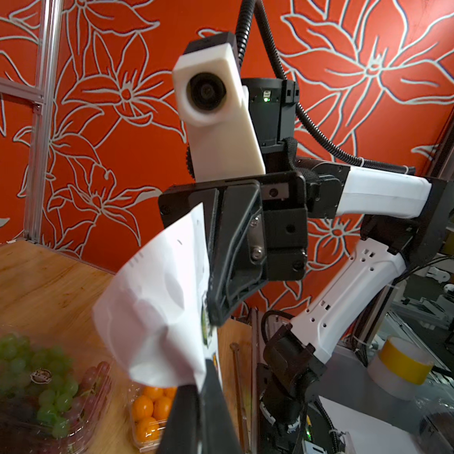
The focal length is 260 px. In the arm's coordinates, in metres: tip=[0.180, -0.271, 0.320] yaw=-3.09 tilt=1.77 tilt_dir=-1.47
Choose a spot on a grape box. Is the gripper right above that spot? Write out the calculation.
Grape box: at (12, 387)
Spot straight below the gripper: below the picture
Gap right in the picture ≈ -0.174 m
Gap up in the picture ≈ 0.177 m
Picture right, in the arm's axes = (cos(yaw), sin(yaw)) = (cos(-3.09), sin(-3.09)) = (-0.999, -0.052)
Picture up, in the arm's axes = (-sin(yaw), cos(yaw)) = (0.052, -0.999)
Move = gap right × picture right + gap up × picture up = -0.174 × (-0.999, -0.052) + 0.177 × (0.052, -0.999) = (0.183, -0.168) m
New position = tip + move = (0.180, -0.271) + (0.183, -0.168) = (0.363, -0.439) m
Distance to move = √(0.183² + (-0.168)²) = 0.248 m
Lined up (within 0.02 m)? 0.248 ≥ 0.02, so no
